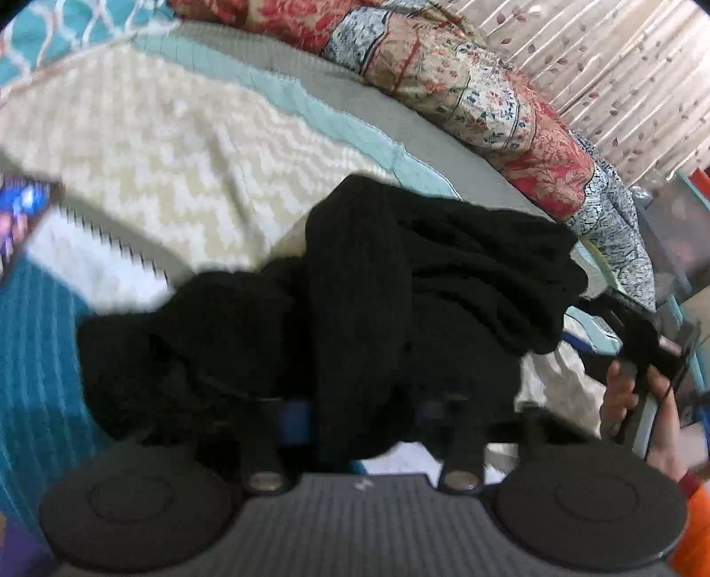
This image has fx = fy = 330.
Input: i need the depth for pixel <460, 131>
A. 34.4 centimetres
B. 13.7 centimetres
C. 54.4 centimetres
D. 21.7 centimetres
Output: C
Input: Depth of pixel <301, 150> from the viewer?
A. 16.7 centimetres
B. 30.4 centimetres
C. 5.0 centimetres
D. 9.2 centimetres
Output: B
Input: Please tell me whether pixel <277, 192> or pixel <483, 160> is farther from the camera.
A. pixel <277, 192>
B. pixel <483, 160>
Output: B
Input: Is pixel <141, 74> or pixel <347, 107> the nearer one?
A. pixel <347, 107>
B. pixel <141, 74>
Output: B
